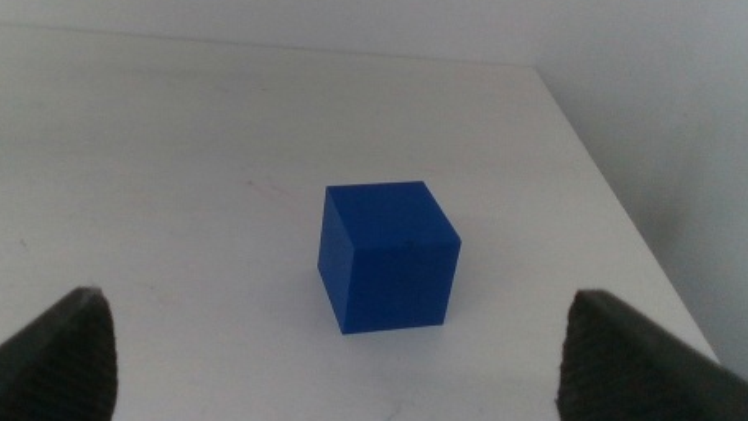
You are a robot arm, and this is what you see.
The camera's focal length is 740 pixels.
L/R of the blue cube w.r.t. gripper	right
the blue cube approach-axis distance ahead of gripper	0.189 m
